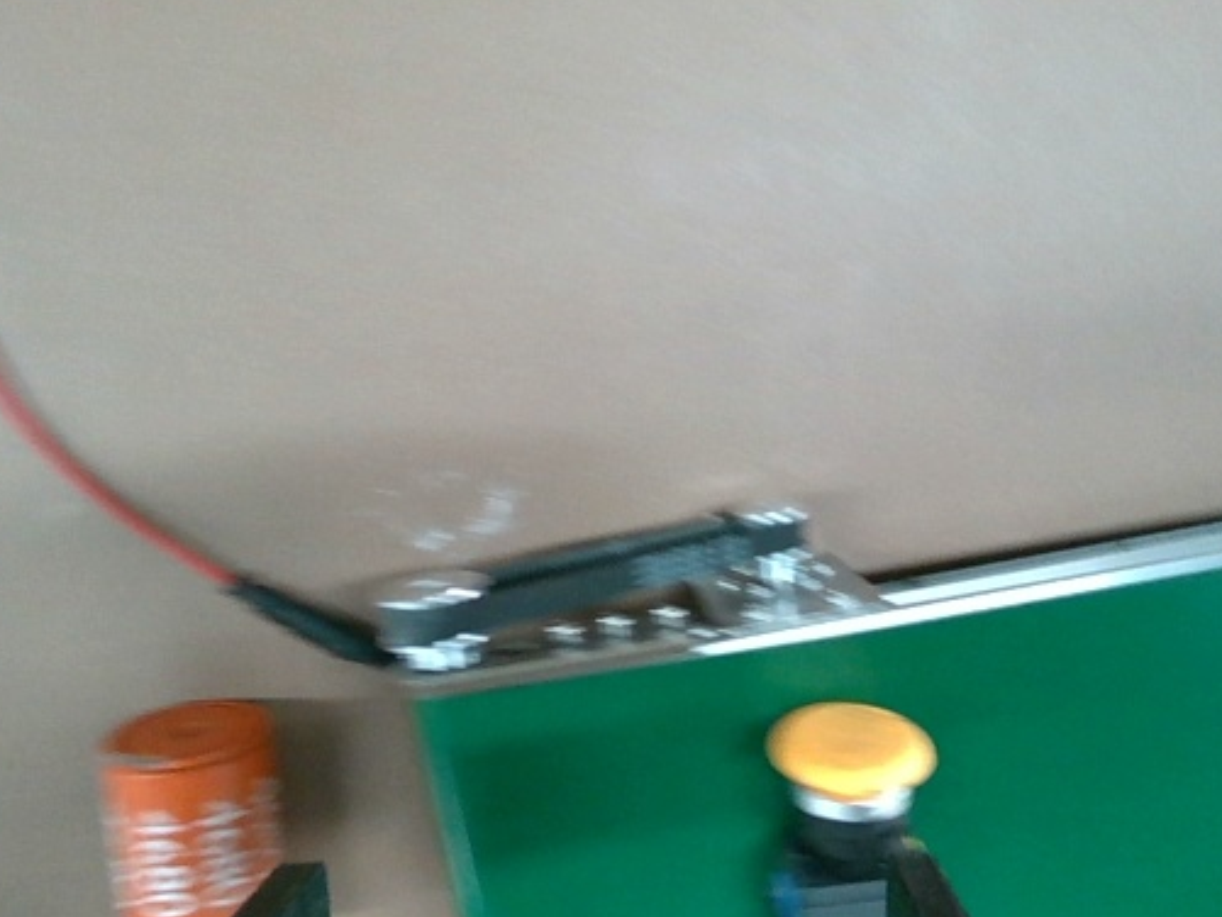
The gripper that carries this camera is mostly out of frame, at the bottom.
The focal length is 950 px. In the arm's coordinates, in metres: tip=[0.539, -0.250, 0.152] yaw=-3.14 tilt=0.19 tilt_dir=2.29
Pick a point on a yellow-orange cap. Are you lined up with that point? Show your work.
Yellow-orange cap: pixel (837, 749)
Spot straight below the gripper: (591, 675)
Gap right in the image ≈ 0.065 m
Gap up in the image ≈ -0.021 m
Image right, in the arm's axes = (cos(yaw), sin(yaw)) = (cos(-3.14), sin(-3.14)) = (-1.000, -0.002)
Image up, in the arm's axes = (-sin(yaw), cos(yaw)) = (0.002, -1.000)
Move = gap right · image right + gap up · image up = 0.065 · (-1.000, -0.002) + (-0.021) · (0.002, -1.000) = (-0.065, 0.021) m
Target = tip + move = (0.539, -0.250) + (-0.065, 0.021) = (0.474, -0.229) m
Distance to move = √((-0.065)² + 0.021²) = 0.068 m
Lined up (within 0.02 m)? 0.068 ≥ 0.02, so no
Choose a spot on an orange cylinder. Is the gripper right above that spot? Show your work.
Orange cylinder: pixel (191, 806)
Spot straight below the gripper: (591, 675)
Gap right in the image ≈ -0.119 m
Gap up in the image ≈ -0.044 m
Image right, in the arm's axes = (cos(yaw), sin(yaw)) = (cos(-3.14), sin(-3.14)) = (-1.000, -0.002)
Image up, in the arm's axes = (-sin(yaw), cos(yaw)) = (0.002, -1.000)
Move = gap right · image right + gap up · image up = -0.119 · (-1.000, -0.002) + (-0.044) · (0.002, -1.000) = (0.119, 0.044) m
Target = tip + move = (0.539, -0.250) + (0.119, 0.044) = (0.658, -0.206) m
Distance to move = √(0.119² + 0.044²) = 0.127 m
Lined up (within 0.02 m)? 0.127 ≥ 0.02, so no
